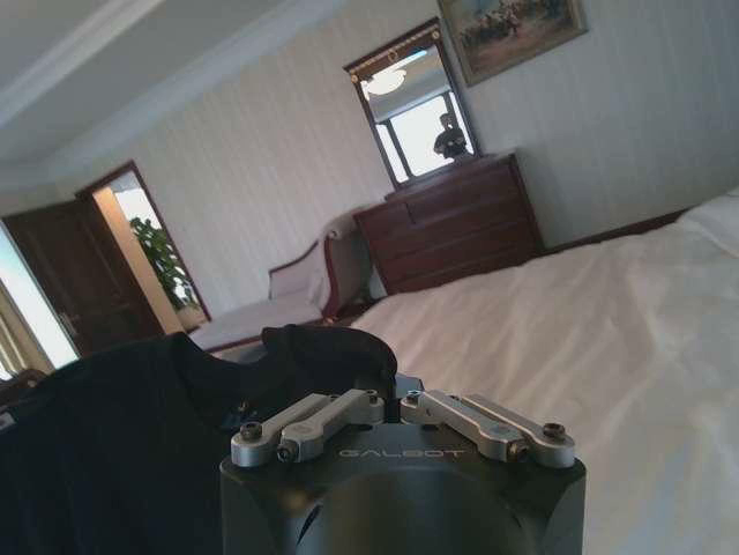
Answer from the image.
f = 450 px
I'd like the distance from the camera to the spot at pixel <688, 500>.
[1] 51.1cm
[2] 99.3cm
1
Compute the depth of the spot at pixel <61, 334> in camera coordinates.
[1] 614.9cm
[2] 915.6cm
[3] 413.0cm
3
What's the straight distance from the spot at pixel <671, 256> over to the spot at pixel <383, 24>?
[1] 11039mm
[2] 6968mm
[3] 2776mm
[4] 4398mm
3
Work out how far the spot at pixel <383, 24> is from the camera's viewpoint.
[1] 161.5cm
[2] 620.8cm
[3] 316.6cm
3
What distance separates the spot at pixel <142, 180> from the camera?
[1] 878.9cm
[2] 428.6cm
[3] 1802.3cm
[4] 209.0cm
2
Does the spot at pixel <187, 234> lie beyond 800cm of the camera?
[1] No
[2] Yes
1
